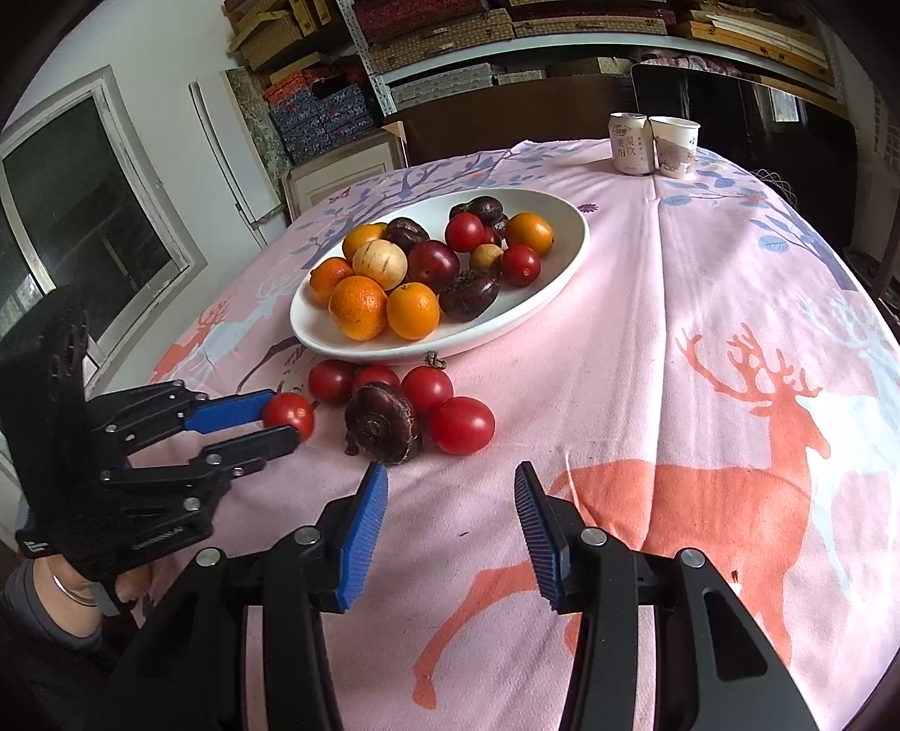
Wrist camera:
If a divider were set up midway between the pale yellow fruit at (379, 260) and the paper cup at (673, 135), which compartment would the pale yellow fruit at (379, 260) end up in, from the camera's view: right or left? Answer: Left
Suppose the red tomato at (464, 425) is pushed on its left side, camera view. Does it slide toward the paper cup? Answer: Yes
Would it be accurate to say the paper cup is farther from the camera than the red tomato at (464, 425)? Answer: Yes
